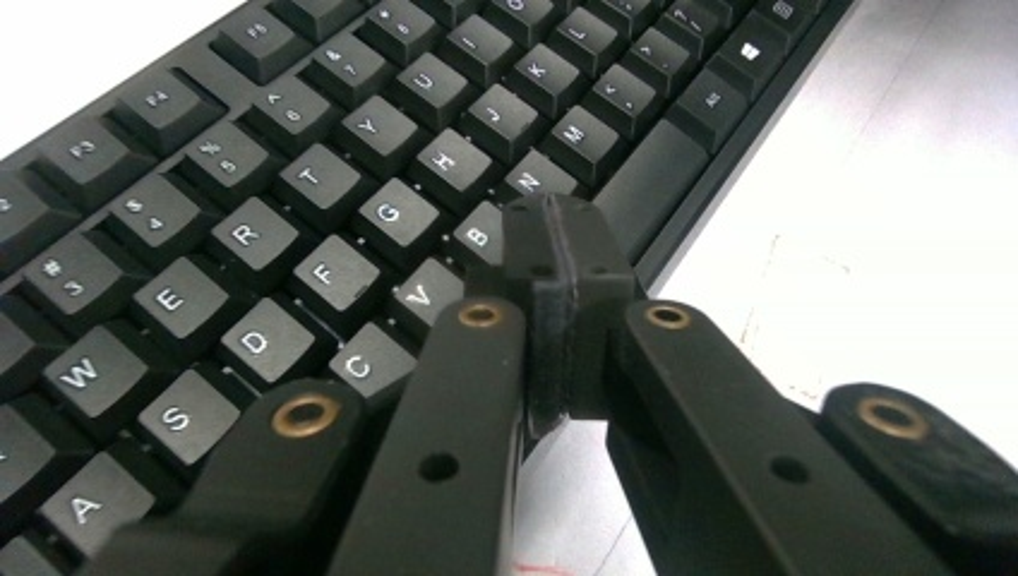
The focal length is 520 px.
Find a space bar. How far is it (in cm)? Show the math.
Position in the image: (644, 190)
Opposite edges: (621, 168), (674, 210)
Size in the image = sqrt((674 - 621)^2 + (210 - 168)^2) = 68 px
True size ≈ 1.7 cm
Depth = focal length * true size / size in the image = 520 * 1.7 / 68 = 13.0 cm
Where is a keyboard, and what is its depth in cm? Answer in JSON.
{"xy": [248, 212], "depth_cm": 11.1}
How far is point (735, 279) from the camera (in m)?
0.143
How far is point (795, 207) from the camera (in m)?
0.155
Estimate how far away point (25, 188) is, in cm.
10.7
